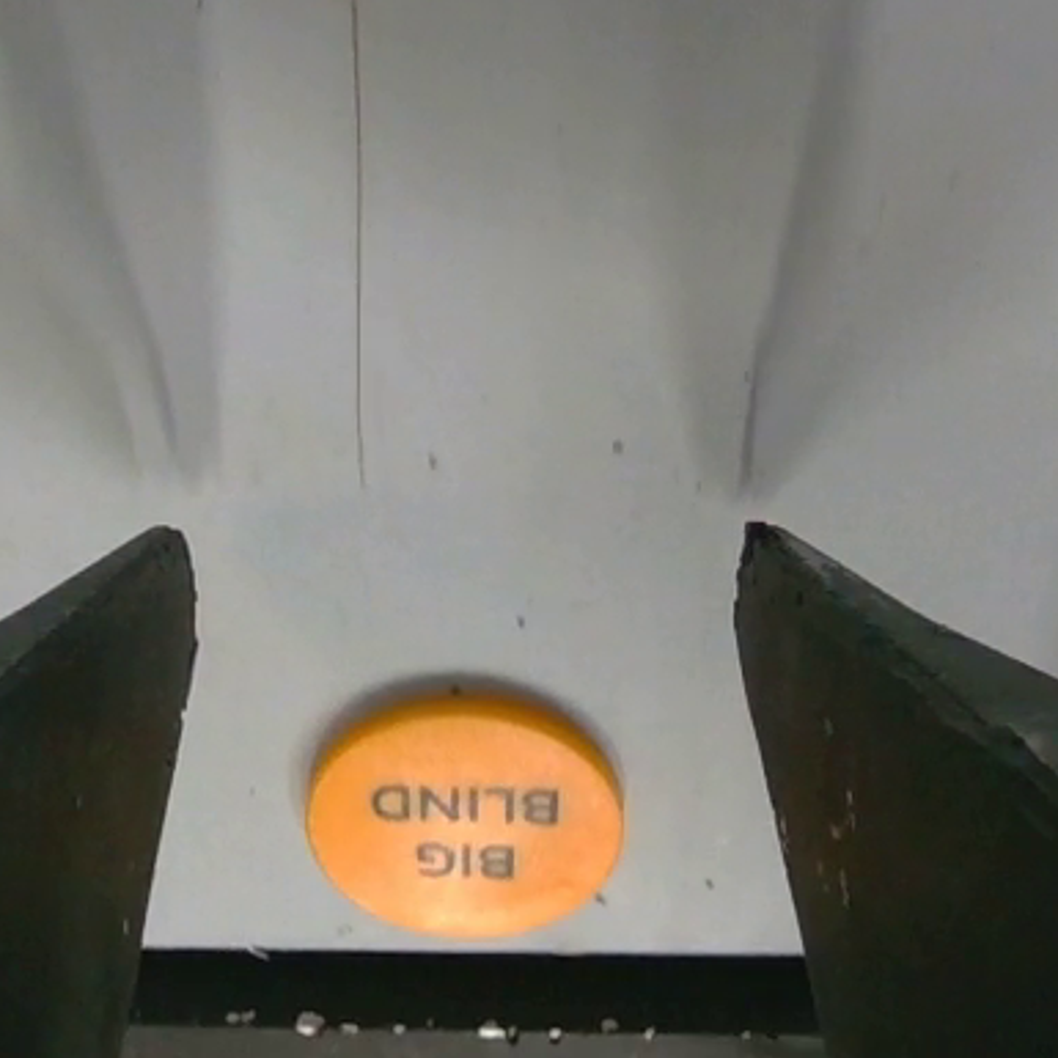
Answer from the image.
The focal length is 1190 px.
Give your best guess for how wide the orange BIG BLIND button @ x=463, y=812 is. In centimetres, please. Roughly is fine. 5 cm.
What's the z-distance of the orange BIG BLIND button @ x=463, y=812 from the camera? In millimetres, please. 177 mm.
